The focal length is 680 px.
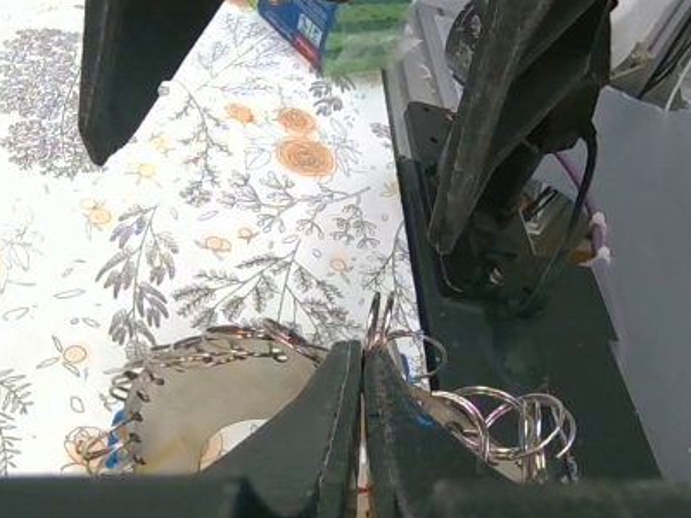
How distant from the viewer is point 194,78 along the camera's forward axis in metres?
0.47

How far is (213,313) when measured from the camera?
335 millimetres

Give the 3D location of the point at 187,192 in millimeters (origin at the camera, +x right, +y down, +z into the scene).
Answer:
(-90, -38, 391)

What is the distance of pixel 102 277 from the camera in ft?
1.08

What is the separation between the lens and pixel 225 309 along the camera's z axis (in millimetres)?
338

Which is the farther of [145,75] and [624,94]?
[624,94]

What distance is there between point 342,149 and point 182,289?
0.572 ft

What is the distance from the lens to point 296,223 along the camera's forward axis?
1.304ft

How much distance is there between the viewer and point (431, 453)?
0.09 m

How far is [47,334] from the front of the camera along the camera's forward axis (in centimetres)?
30.0

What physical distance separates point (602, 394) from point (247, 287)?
204 mm

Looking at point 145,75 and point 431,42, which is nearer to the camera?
point 145,75

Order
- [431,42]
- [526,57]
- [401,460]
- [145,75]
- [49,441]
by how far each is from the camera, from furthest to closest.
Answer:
[431,42] > [49,441] > [145,75] > [526,57] > [401,460]

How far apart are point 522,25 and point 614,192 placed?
0.44 meters

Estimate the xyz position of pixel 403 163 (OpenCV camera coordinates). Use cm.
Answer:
(4.1, -6.6, 47.4)

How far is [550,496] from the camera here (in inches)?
1.26

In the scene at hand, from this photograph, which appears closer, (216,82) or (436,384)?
(436,384)

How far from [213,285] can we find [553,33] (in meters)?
0.23

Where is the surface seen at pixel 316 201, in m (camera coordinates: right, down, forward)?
(-0.017, -0.035, 0.418)

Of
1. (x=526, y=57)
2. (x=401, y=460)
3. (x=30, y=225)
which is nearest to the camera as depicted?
(x=401, y=460)

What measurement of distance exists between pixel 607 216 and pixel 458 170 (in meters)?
0.41

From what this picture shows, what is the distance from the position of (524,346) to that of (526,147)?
0.391 feet

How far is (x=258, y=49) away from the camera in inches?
20.79
